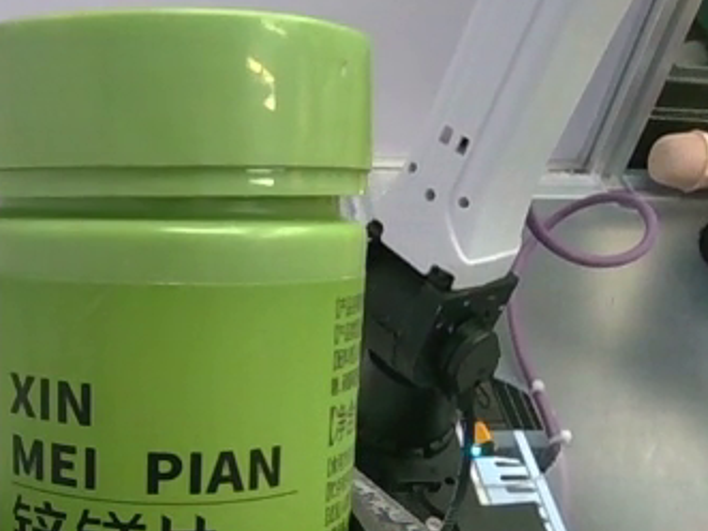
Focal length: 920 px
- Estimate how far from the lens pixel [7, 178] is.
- 92 millimetres
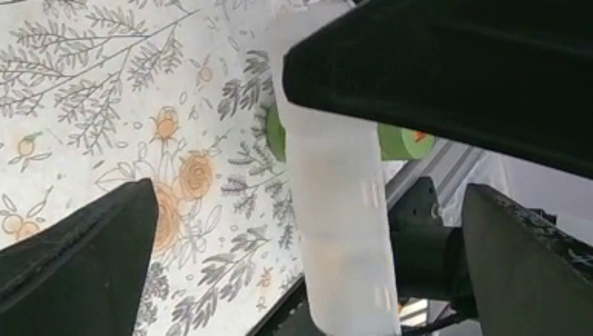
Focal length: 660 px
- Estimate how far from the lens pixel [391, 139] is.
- 413 millimetres
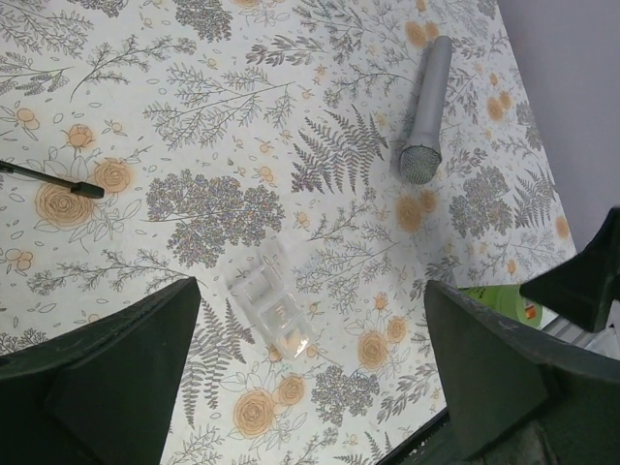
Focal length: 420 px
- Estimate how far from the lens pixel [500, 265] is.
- 598 millimetres
